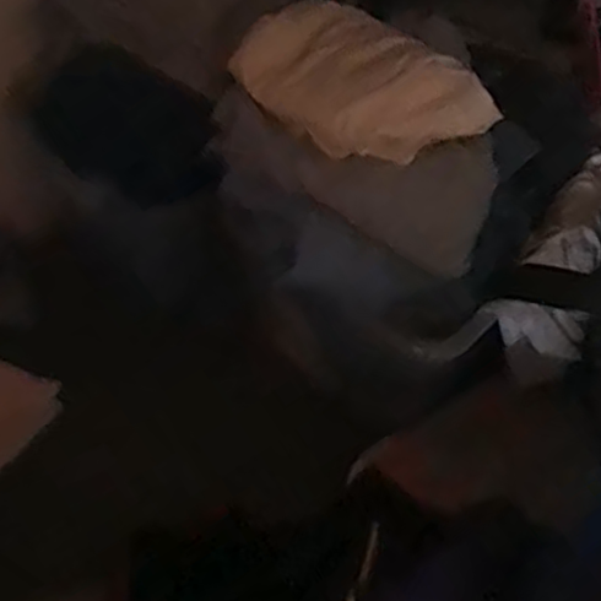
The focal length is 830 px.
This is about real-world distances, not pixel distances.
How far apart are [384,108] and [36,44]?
41.1 cm

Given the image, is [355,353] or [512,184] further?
[355,353]

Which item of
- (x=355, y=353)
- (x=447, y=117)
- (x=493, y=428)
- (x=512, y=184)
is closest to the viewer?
(x=447, y=117)

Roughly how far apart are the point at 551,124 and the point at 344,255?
29.1cm

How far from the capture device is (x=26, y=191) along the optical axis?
993 millimetres

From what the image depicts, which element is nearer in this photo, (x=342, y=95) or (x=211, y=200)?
(x=342, y=95)

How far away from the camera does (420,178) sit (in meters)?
0.75

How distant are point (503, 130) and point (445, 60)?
12.0cm

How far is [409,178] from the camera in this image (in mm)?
754

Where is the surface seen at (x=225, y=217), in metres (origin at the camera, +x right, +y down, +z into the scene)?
(-0.079, -0.088, 0.860)

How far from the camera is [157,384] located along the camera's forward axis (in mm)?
916

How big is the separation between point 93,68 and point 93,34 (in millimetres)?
36

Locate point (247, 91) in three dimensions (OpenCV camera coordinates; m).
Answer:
(-0.052, -0.207, 0.804)

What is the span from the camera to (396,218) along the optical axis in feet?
2.42

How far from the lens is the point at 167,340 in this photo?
2.994 feet

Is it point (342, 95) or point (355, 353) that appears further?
point (355, 353)

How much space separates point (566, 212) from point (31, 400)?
1.992 feet

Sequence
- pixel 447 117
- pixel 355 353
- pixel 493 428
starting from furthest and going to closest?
pixel 493 428 > pixel 355 353 > pixel 447 117

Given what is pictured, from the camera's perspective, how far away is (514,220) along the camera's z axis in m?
0.82

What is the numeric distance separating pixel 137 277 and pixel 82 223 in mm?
100

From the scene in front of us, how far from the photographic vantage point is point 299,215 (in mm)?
787

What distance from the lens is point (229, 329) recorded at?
898 millimetres

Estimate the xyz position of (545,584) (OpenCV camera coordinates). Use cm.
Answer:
(16.1, 18.5, 55.4)
